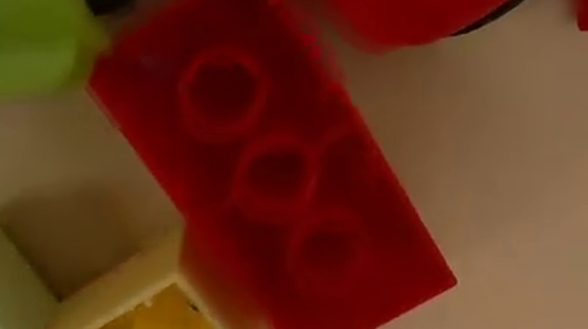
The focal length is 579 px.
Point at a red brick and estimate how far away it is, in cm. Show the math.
Pixel: (271, 169)
Edges: (184, 220), (358, 112)
Span in the image = sqrt((358 - 184)**2 + (220 - 112)**2) = 205 px
Actual span ~ 3.3 cm
Depth = focal length * actual span / span in the image = 579 * 3.3 / 205 = 9.3 cm
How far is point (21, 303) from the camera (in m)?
0.113
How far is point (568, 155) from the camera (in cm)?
11.8
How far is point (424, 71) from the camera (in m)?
0.112
